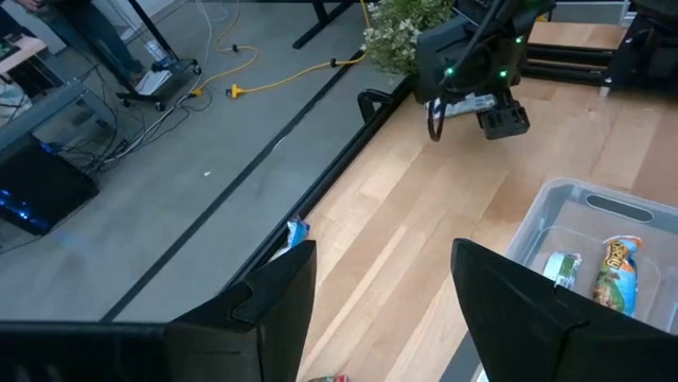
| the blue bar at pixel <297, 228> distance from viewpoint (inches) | 20.7 |
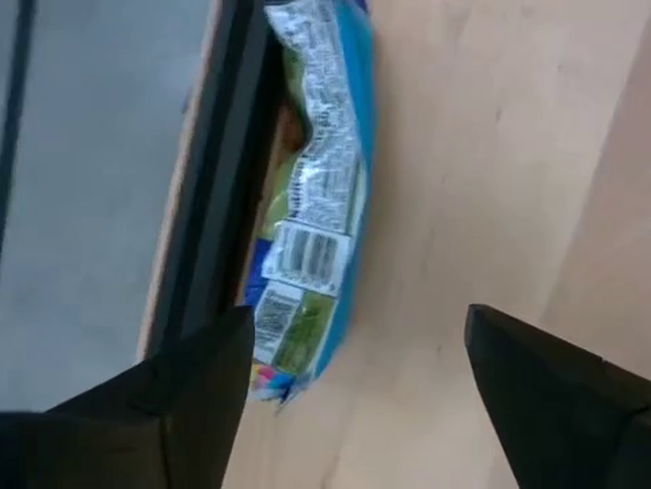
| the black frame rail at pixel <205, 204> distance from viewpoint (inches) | 5.6 |
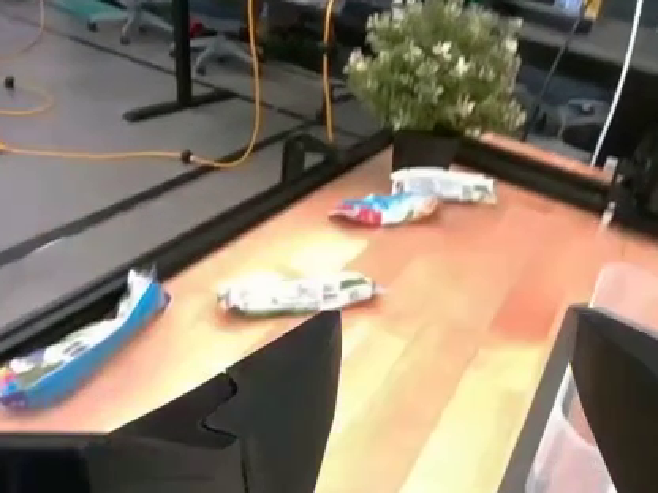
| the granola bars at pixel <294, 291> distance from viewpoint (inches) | 16.3 |
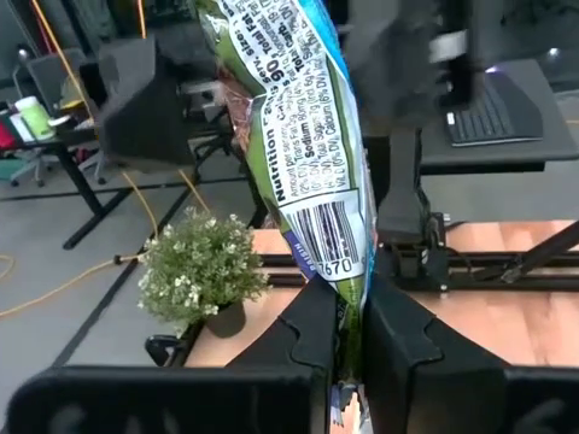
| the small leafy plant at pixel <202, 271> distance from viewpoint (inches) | 21.8 |
